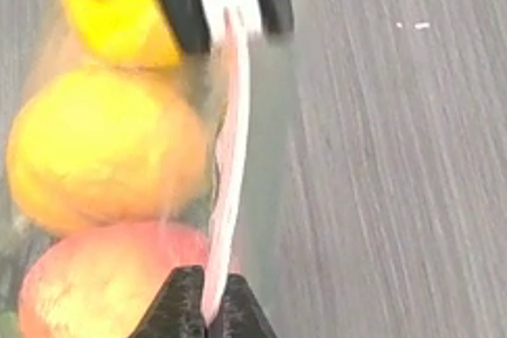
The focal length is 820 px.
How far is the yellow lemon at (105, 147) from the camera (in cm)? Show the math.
Physical size ≈ 4.9 cm
Edges: (91, 67), (118, 219)
Size in the image = √((118 - 91)² + (219 - 67)²) = 154 px
Distance from the camera = focal length × physical size / size in the image = 820 × 4.9 / 154 = 26.1 cm
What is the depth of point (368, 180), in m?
0.52
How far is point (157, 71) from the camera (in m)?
0.25
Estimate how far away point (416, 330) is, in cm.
48.2
